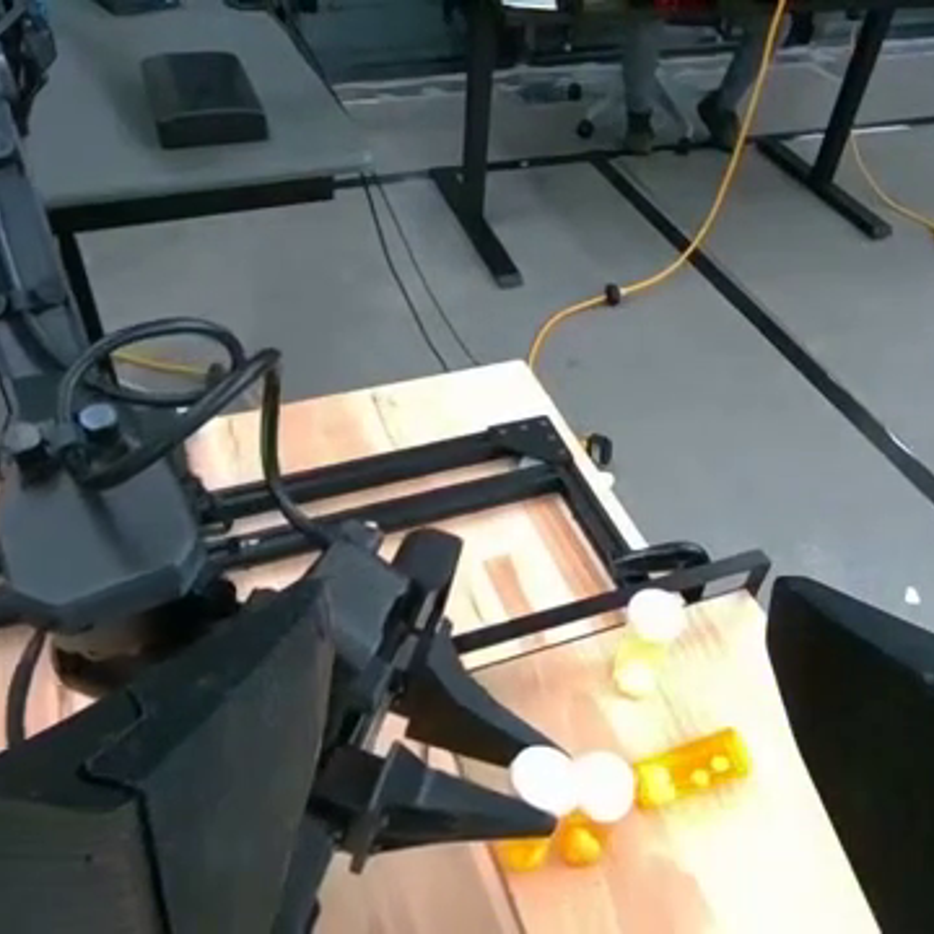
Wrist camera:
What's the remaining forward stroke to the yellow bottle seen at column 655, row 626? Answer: 9.9 in.
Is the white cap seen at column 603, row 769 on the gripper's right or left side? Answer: Right.
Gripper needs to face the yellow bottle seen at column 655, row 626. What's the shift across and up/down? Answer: 2.7 in to the right and 6.1 in down.
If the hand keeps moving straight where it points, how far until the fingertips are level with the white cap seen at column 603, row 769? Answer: 7.1 in.
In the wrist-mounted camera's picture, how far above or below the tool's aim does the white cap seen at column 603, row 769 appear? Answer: 7.1 in down.
